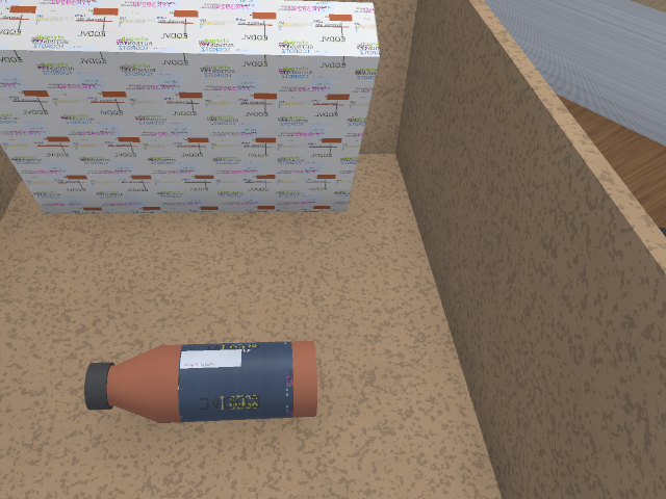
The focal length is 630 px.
The bottle at column 209, row 382 appears at a camera distance of 389 millimeters.
The distance from the camera to the box at column 186, row 103 is 451 millimeters.
In this image, the depth of the point at column 135, row 300 is roughly 499 millimeters.
The point at column 27, row 391 is at a depth of 429 millimeters.
For the point at column 350, row 402 versus the point at column 396, row 292, closer to the camera is the point at column 350, row 402.
In the real scene, the bottle at column 209, row 382 and the point at column 27, row 391 are separated by 138 millimeters, point to point.
The point at column 33, row 202 is at a depth of 587 millimeters.
